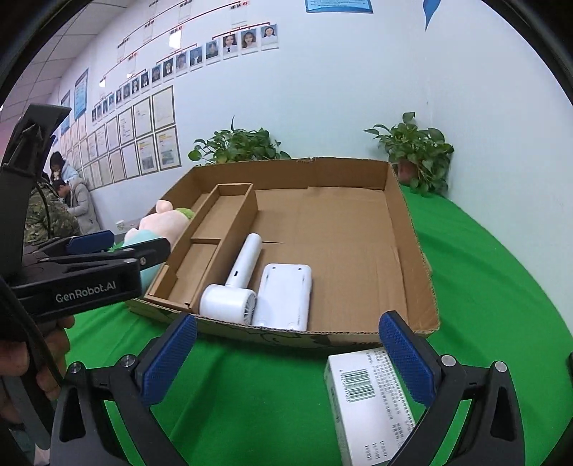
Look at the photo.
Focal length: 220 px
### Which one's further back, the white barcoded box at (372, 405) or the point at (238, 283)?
the point at (238, 283)

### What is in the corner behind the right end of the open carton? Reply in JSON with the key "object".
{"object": "potted plant"}

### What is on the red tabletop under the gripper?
The tabletop is green, not red.

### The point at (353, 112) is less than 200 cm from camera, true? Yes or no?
yes

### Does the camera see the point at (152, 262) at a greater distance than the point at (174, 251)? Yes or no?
no

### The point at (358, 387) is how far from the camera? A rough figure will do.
16 cm

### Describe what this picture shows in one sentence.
A black gripper reaches over a green table holding an open cardboard box with white items inside, with potted plants behind it and rows of framed papers and photos on the wall.

